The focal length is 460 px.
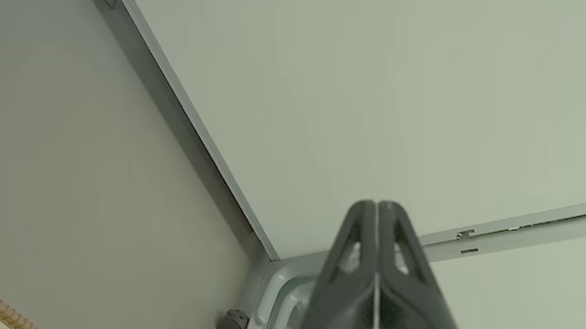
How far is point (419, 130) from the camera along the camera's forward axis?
781mm

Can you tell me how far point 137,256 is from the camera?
29.60 inches

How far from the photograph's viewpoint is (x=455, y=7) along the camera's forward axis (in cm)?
66.3

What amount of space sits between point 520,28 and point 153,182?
0.645 meters

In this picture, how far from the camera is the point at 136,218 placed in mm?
773

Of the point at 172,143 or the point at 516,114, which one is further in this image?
the point at 172,143

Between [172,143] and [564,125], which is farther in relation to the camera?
[172,143]

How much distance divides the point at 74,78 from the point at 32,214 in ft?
0.724

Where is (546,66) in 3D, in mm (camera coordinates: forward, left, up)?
(676, -397, 156)

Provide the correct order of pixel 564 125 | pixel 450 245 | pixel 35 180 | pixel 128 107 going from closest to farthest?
pixel 35 180 < pixel 564 125 < pixel 128 107 < pixel 450 245

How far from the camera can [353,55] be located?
0.737 meters

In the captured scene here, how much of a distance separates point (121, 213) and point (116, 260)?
0.074 meters

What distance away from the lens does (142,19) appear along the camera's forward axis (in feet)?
2.571

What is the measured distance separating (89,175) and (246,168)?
10.97 inches

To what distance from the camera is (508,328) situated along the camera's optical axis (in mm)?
989

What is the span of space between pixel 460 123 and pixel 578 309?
1.797ft

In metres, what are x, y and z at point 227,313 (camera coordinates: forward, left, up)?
(0.889, 0.121, -0.284)

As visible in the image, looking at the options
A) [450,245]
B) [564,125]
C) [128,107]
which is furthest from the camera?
[450,245]

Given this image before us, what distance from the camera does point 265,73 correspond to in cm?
78.7

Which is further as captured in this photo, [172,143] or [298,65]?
[172,143]

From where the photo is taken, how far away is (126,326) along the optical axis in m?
0.697

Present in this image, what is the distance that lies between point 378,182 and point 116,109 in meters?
0.464

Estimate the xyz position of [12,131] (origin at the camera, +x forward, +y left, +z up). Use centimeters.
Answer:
(62.1, 34.2, 4.0)
